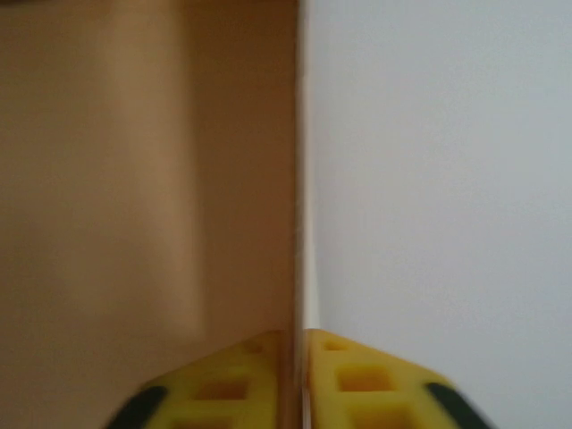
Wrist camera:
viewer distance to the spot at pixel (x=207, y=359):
2.9 inches.
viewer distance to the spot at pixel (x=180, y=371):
2.8 inches.
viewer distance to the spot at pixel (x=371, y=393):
2.5 inches.
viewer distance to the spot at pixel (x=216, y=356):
3.0 inches.
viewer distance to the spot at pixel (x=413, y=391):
2.4 inches.
